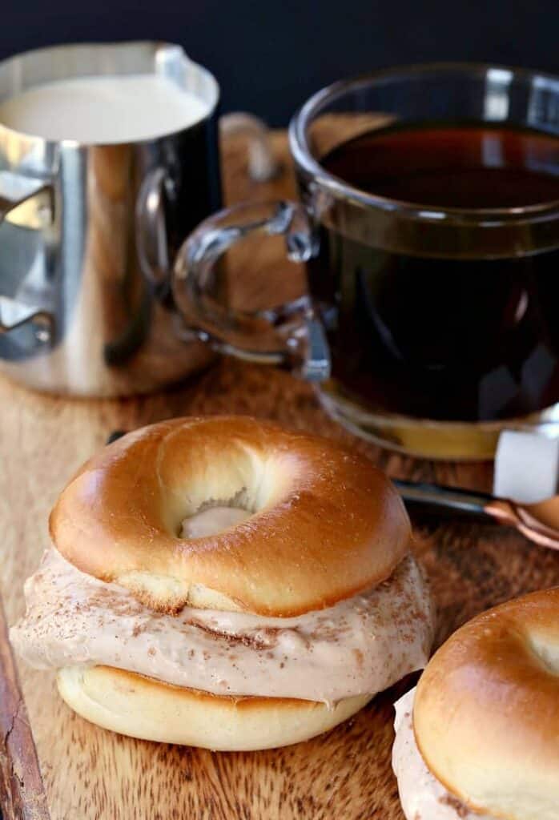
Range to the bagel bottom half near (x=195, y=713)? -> 0.45m.
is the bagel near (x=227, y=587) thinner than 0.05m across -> Nope.
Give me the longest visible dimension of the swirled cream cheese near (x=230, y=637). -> 0.10m.
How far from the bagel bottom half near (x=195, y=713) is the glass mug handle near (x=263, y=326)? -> 0.19m.
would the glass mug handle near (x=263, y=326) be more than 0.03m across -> Yep.
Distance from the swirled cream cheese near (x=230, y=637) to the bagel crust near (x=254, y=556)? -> 0.02m.
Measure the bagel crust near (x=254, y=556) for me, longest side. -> 0.09m.
